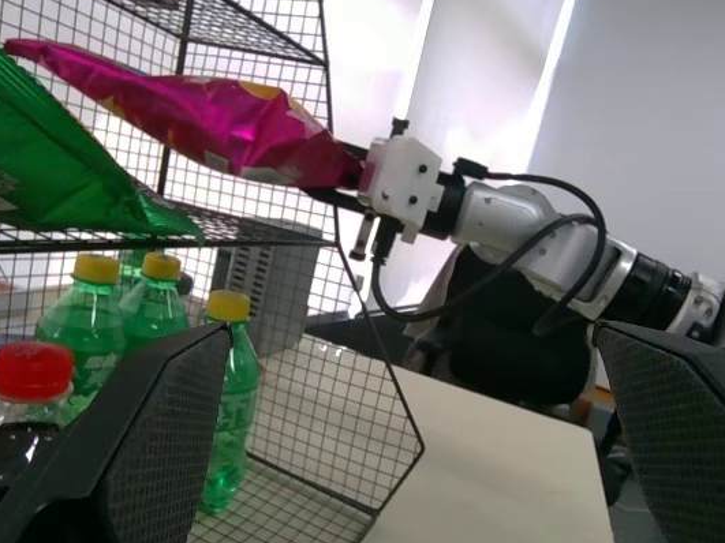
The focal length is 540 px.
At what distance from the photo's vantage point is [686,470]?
0.240 feet

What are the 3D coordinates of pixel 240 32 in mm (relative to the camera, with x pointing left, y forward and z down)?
(92, 411, -181)

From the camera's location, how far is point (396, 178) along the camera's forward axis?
0.340m

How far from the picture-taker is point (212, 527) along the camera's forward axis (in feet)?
1.204

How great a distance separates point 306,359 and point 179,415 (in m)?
0.650

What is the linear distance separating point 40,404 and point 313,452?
31.0 cm

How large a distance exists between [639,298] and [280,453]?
320 millimetres

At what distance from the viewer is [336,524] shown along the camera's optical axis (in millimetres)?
399

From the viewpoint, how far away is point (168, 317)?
41.2 cm

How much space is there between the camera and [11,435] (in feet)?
0.700

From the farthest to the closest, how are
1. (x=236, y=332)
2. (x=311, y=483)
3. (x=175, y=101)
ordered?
(x=311, y=483), (x=236, y=332), (x=175, y=101)

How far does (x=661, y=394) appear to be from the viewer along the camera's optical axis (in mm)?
81

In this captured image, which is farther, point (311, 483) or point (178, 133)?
point (311, 483)

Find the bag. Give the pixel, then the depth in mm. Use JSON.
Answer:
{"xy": [200, 115], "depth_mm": 273}

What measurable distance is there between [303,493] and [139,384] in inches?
15.69

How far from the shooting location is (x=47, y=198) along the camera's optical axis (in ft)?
0.563

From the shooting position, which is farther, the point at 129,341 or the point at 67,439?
the point at 129,341

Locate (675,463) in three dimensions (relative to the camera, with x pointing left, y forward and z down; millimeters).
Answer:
(-45, 76, 28)
